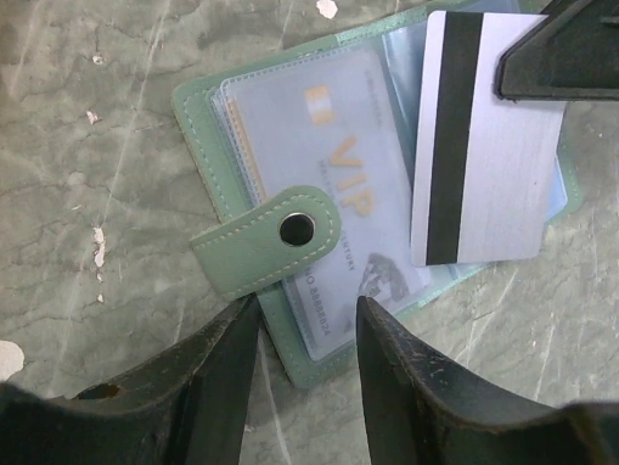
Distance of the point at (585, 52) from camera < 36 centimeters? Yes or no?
Yes
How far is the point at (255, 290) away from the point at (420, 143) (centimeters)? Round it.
7 centimeters
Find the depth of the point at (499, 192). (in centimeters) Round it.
17 centimeters
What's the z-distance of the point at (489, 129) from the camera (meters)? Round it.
0.17 meters
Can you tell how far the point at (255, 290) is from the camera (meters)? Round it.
0.15 meters
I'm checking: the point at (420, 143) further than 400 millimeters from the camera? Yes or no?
No
